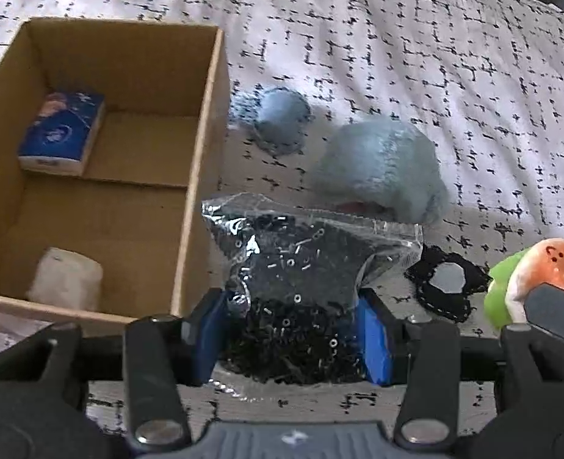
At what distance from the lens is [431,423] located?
6.4cm

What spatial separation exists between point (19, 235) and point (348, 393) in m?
0.26

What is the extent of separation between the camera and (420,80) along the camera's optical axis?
17.50 inches

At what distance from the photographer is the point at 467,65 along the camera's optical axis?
46.5 centimetres

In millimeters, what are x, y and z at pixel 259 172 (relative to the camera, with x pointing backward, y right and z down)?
(-355, -18, -44)

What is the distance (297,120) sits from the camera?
374mm

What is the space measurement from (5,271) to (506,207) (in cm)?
42.6

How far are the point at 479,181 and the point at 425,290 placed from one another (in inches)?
5.46

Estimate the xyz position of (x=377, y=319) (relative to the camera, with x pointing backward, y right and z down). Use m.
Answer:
(-0.117, 0.025, 0.024)

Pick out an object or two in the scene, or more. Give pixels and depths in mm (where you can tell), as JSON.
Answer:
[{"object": "small blue plush", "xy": [279, 115], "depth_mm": 368}, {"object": "open cardboard box", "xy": [201, 124]}, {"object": "blue tissue pack", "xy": [62, 132], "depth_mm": 304}, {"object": "patterned bedspread", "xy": [421, 39], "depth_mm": 474}, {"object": "larger blue plush", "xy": [384, 164], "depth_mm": 292}]

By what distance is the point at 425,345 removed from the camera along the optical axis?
0.09 meters

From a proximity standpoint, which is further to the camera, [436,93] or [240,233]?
[436,93]

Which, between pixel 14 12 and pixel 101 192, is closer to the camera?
pixel 101 192

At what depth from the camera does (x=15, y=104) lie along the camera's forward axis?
282mm

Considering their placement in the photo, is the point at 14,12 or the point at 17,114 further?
the point at 14,12

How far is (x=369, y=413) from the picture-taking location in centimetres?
29.4

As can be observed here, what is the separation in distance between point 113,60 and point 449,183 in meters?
0.30

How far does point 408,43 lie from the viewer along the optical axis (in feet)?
1.52
